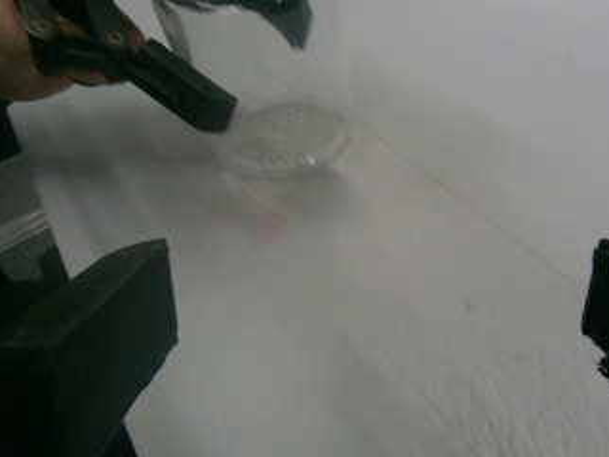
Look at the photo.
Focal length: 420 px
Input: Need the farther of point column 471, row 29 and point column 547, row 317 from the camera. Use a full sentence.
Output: Checking point column 471, row 29 against point column 547, row 317, the farther from the camera turns out to be point column 471, row 29.
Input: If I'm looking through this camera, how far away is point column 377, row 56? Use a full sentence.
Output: Relative to the camera, point column 377, row 56 sits at a depth of 33.5 centimetres.
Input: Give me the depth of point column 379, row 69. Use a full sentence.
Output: In camera coordinates, point column 379, row 69 has a depth of 32.4 centimetres.
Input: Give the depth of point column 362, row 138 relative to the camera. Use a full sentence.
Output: The camera sees point column 362, row 138 at a depth of 27.8 centimetres.
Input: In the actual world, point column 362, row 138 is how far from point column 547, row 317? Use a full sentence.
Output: Measured point to point, point column 362, row 138 and point column 547, row 317 are 15.8 centimetres apart.
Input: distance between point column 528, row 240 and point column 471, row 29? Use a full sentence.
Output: Point column 528, row 240 and point column 471, row 29 are 22.3 centimetres apart.
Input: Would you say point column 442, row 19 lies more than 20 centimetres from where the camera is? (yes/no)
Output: Yes.
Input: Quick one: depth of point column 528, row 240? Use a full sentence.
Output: The camera sees point column 528, row 240 at a depth of 21.0 centimetres.
